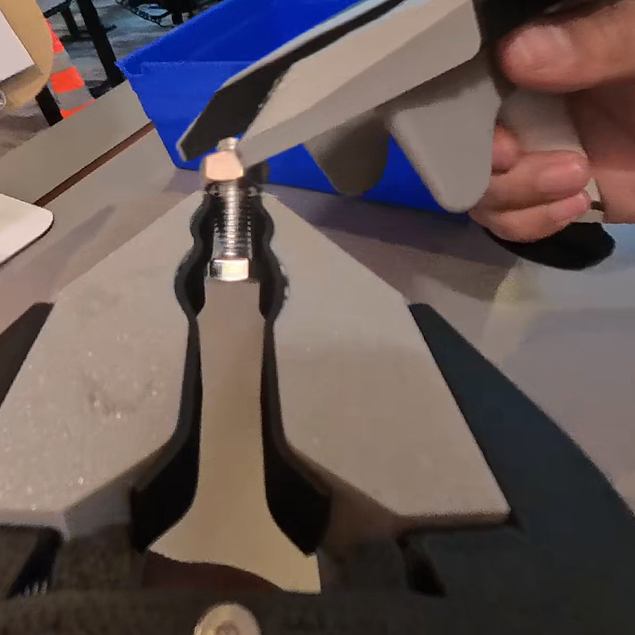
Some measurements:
<question>Checking: how far is the steel bolt at (229, 227) from my camera right now in centimeters?</question>
<answer>13.2 centimeters.</answer>
<question>How far do you reckon the spot at (633, 139) is from the steel bolt at (229, 227) in centimeters?</question>
<answer>15.9 centimeters.</answer>
<question>How far off is the spot at (376, 238) from whoever took this picture in centimeters?</question>
<answer>35.3 centimeters.</answer>
<question>Distance between the spot at (376, 238) and the spot at (291, 193) please
Measure in centimeters.</question>
<answer>9.1 centimeters.</answer>
<question>From where the camera is, is the spot at (362, 431) the more distant one compared to the spot at (78, 214)? Return a boolean.</question>
<answer>False</answer>
